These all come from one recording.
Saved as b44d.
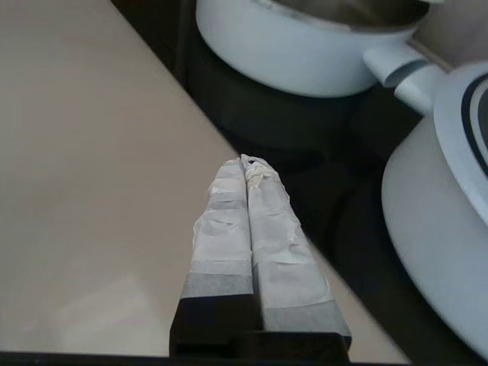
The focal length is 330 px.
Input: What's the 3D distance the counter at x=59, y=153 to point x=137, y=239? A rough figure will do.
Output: 0.13 meters.
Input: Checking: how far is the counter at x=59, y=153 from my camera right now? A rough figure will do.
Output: 0.33 meters.
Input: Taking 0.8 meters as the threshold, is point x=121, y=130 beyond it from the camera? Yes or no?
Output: No.
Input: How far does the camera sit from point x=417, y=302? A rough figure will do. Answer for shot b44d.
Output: 0.32 meters.
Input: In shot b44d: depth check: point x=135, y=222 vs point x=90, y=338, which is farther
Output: Point x=135, y=222.
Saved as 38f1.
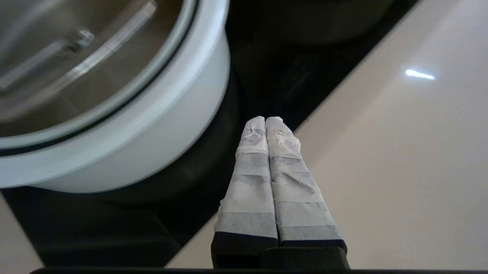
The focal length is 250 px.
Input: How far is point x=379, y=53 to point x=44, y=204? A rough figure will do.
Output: 0.47 meters.
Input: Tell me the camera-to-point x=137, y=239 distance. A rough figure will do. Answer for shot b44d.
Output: 0.29 meters.
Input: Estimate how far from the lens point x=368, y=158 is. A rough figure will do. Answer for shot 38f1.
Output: 0.30 meters.
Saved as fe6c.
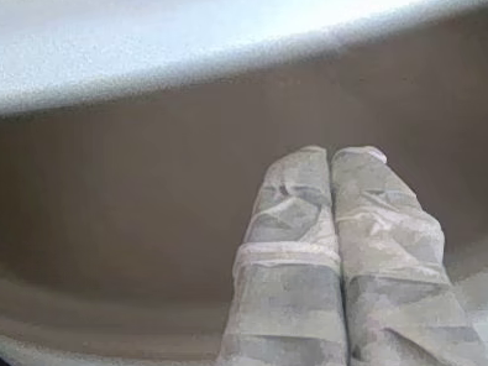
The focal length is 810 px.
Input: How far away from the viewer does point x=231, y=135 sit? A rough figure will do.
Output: 0.33 meters.
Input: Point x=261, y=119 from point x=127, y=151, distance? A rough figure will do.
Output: 0.06 meters.
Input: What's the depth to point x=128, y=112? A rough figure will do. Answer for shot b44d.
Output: 0.38 meters.
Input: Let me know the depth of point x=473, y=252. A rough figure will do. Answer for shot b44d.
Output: 0.26 meters.
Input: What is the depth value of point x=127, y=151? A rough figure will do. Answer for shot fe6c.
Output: 0.33 meters.
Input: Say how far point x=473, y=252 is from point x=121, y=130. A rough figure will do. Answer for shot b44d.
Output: 0.35 meters.
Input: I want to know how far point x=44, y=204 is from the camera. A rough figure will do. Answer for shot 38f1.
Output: 0.29 meters.
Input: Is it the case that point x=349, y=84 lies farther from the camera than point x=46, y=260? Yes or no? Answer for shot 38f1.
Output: Yes.
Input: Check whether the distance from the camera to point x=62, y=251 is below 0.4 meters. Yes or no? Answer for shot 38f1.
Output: Yes.
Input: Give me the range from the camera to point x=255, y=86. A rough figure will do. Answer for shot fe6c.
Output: 0.34 meters.
